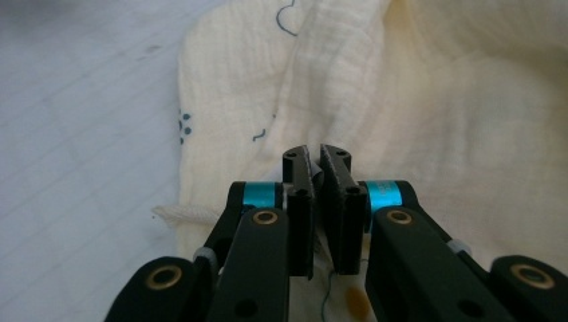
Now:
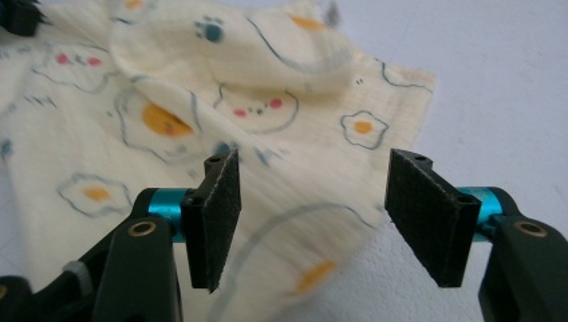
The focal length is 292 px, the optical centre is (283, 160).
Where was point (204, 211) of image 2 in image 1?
on the gripper
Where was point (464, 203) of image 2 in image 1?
on the gripper
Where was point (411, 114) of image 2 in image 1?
out of view
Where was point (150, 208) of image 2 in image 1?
on the gripper
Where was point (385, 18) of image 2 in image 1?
out of view
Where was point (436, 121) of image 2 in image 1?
out of view
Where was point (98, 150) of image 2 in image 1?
hidden
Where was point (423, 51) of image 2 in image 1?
out of view
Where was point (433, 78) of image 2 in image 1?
out of view
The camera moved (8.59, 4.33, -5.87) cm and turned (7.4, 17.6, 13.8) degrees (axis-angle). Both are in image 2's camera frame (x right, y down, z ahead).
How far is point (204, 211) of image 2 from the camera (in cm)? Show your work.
In image 1: it moves with the camera, so can't triangulate
Depth ≈ 6.9 cm
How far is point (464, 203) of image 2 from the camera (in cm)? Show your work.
In image 1: it moves with the camera, so can't triangulate
Depth ≈ 6.6 cm
